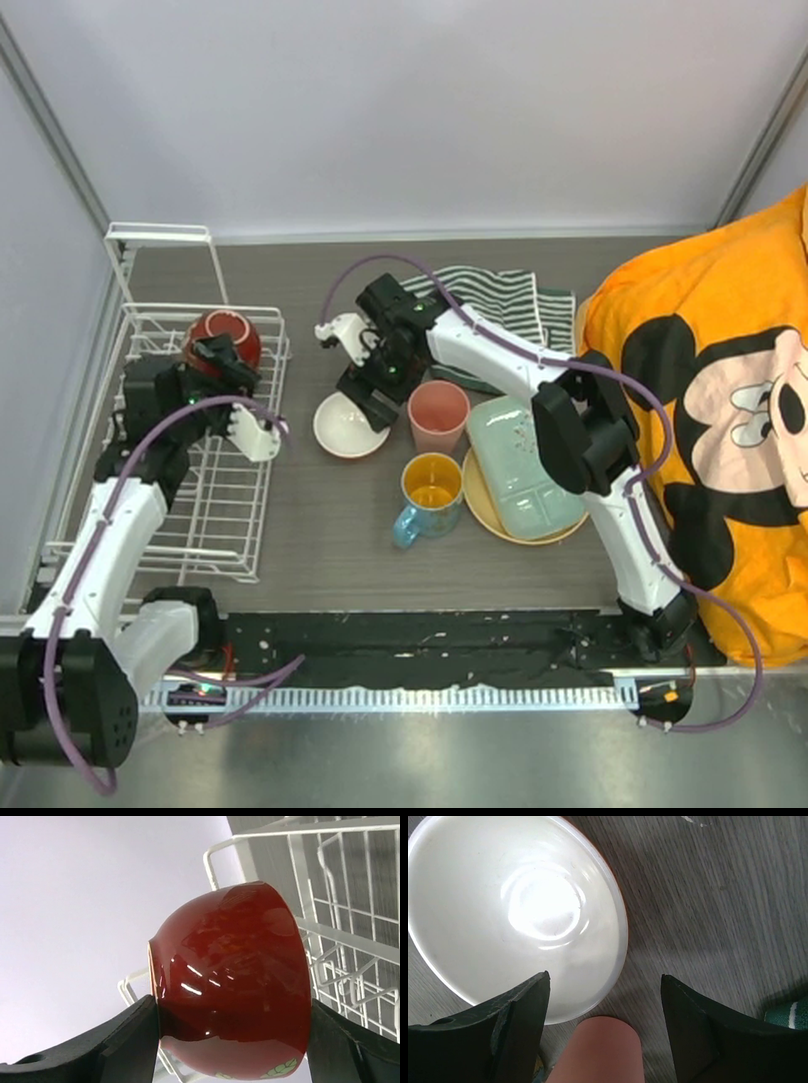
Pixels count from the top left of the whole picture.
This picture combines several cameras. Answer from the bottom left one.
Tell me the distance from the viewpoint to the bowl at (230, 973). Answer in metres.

0.126 metres, roughly.

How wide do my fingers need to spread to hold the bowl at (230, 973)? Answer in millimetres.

roughly 71 millimetres

